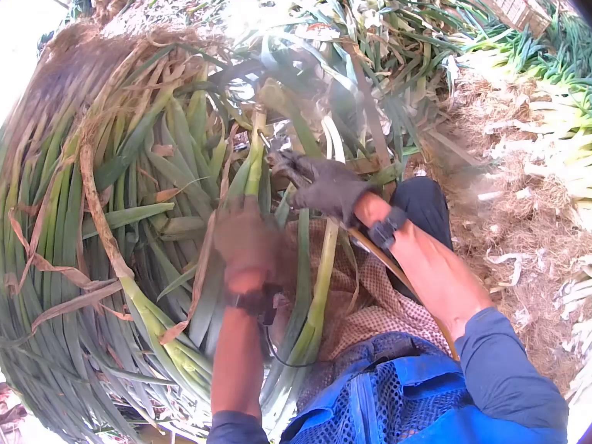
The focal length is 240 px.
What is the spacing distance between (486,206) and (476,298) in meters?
0.463

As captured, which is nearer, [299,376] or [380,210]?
[380,210]

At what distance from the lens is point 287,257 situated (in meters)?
0.410

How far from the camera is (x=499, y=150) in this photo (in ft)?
1.669

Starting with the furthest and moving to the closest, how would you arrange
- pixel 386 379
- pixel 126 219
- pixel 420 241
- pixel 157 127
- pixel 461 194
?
pixel 461 194 → pixel 157 127 → pixel 126 219 → pixel 420 241 → pixel 386 379

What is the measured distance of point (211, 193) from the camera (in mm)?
408

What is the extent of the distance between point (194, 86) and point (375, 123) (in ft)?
1.361

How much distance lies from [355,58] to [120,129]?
0.551 metres

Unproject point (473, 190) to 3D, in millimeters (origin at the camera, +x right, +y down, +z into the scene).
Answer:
(520, -93, 544)

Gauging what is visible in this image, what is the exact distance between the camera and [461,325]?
226mm

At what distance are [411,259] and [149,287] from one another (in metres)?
0.413

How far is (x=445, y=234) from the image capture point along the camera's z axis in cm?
38.8

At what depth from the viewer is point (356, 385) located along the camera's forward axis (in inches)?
8.27

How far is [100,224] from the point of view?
0.268 meters

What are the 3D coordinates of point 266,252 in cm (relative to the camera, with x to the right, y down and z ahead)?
(-4.3, 4.4, 34.2)

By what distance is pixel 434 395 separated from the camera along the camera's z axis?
0.203 m

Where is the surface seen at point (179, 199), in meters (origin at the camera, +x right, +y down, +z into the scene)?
(-0.195, -0.038, 0.364)

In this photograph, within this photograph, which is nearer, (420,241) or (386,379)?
(386,379)

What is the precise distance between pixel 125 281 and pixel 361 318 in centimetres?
41.7

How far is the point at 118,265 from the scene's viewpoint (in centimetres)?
28.1

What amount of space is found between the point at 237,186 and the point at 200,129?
13.9 cm

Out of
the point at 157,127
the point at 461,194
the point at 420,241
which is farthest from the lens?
the point at 461,194

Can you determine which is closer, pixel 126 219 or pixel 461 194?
pixel 126 219
